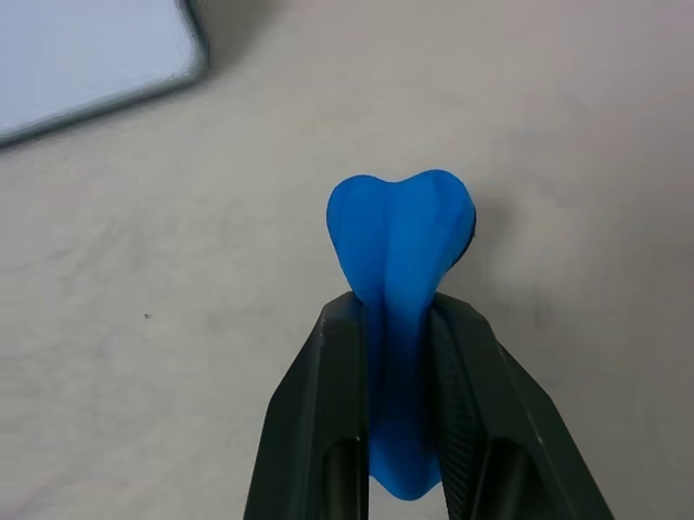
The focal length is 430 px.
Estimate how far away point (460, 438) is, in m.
0.07
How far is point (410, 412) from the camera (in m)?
0.08
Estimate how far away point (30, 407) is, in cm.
12.3
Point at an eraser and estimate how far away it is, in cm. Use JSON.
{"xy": [401, 233], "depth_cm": 9.1}
